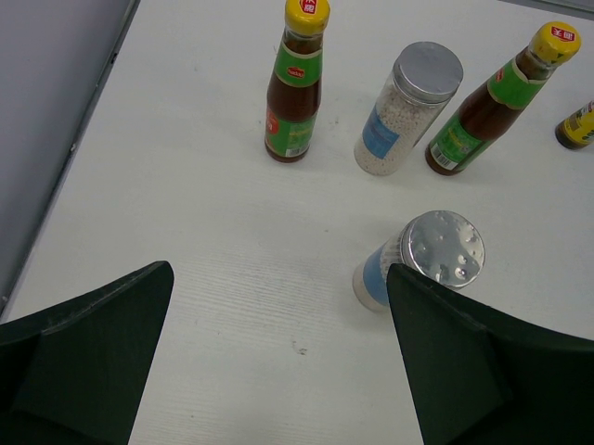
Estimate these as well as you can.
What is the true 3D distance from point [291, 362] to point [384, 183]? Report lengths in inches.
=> 8.9 in
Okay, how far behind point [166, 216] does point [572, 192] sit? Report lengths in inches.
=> 2.3 in
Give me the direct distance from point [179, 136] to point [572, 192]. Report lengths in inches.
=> 19.0 in
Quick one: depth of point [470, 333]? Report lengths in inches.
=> 3.2 in
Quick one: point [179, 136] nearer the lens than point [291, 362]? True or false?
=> False
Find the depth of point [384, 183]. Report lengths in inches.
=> 16.7 in
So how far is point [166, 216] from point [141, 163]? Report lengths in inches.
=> 2.8 in
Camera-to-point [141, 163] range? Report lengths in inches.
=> 15.9 in
